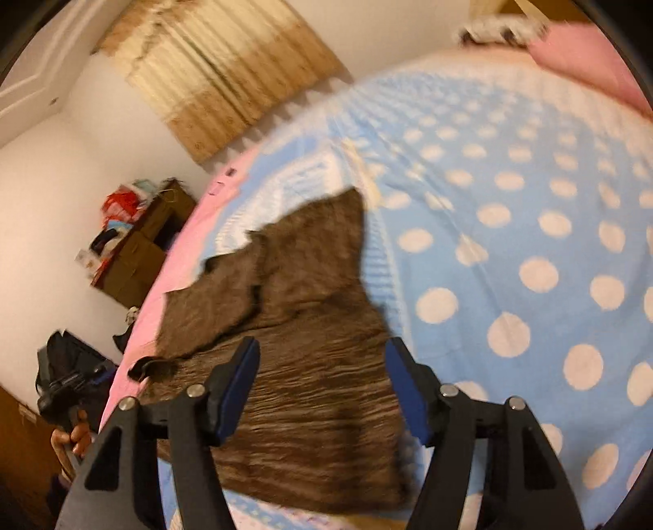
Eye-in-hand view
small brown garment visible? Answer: Yes.
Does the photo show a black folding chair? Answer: No.
